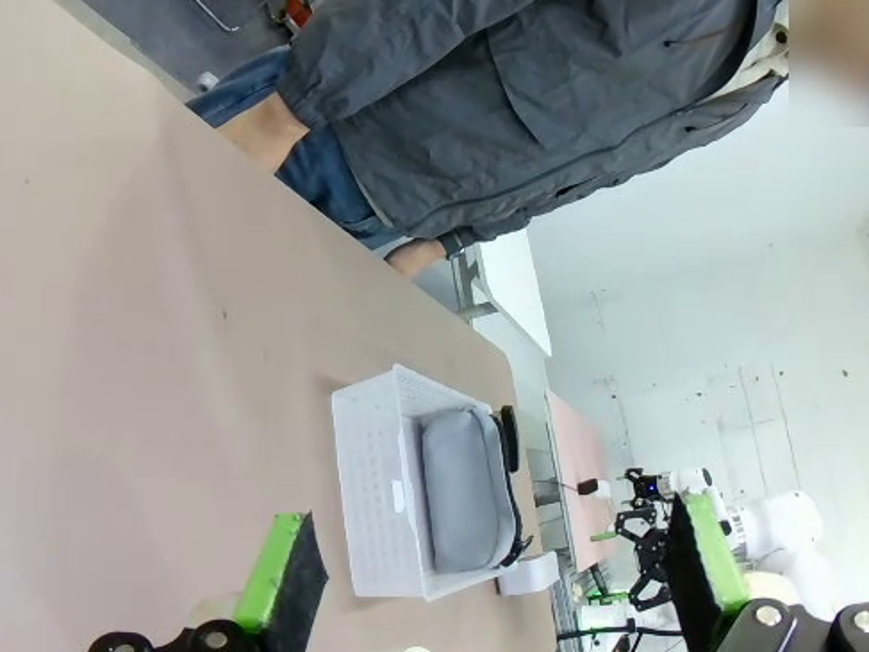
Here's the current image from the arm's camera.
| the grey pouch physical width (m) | 0.09 |
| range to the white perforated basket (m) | 0.57 |
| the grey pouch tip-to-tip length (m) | 0.18 |
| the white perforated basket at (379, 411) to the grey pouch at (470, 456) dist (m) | 0.18 |
